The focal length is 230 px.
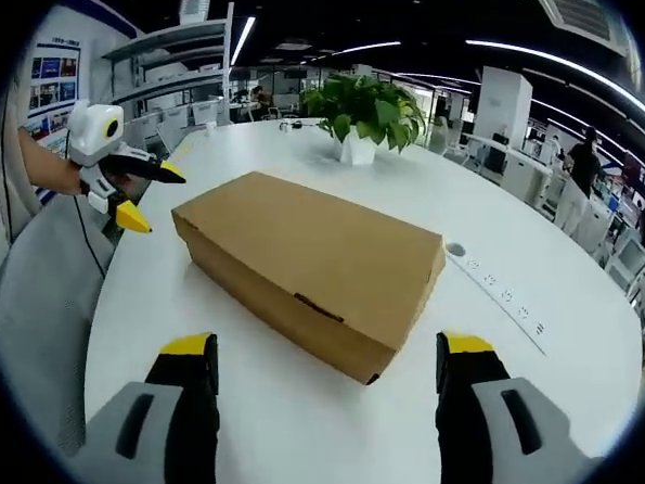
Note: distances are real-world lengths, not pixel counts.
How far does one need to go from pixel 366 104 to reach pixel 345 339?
58.2 cm

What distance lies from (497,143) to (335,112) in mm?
3388

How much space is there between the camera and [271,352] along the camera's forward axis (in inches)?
8.29

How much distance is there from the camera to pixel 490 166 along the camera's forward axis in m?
3.480

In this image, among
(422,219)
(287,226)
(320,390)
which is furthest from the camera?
(422,219)

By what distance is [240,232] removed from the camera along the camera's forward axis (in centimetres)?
21.6

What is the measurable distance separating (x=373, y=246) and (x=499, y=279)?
0.272 meters

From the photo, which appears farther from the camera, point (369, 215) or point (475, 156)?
point (475, 156)

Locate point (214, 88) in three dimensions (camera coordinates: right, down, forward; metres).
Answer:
(-2.554, -3.550, 4.002)

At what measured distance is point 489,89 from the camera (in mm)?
3237

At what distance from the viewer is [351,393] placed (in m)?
0.178

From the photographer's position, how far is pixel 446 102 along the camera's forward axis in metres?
4.578

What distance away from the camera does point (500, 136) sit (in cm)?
337.3

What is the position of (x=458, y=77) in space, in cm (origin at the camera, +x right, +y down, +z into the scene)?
(350.8, -424.6, 399.0)

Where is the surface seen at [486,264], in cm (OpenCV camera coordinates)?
(28.8, 4.1, 32.7)

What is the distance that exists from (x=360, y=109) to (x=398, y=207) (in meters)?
0.298

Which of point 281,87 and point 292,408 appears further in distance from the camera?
point 281,87

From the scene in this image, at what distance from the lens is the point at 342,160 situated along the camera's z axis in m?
0.688

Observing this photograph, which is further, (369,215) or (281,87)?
(281,87)

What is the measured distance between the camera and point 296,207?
0.259 meters

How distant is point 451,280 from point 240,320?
293 millimetres

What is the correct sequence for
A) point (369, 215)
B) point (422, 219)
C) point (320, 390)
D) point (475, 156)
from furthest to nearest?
point (475, 156) → point (422, 219) → point (369, 215) → point (320, 390)

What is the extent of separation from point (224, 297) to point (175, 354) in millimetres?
195
